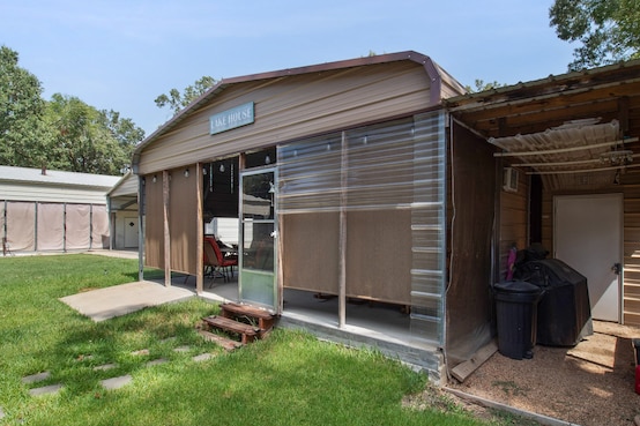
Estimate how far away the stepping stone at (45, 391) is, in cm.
326.6
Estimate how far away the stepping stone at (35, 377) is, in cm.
354.1
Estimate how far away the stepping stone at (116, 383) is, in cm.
344.9
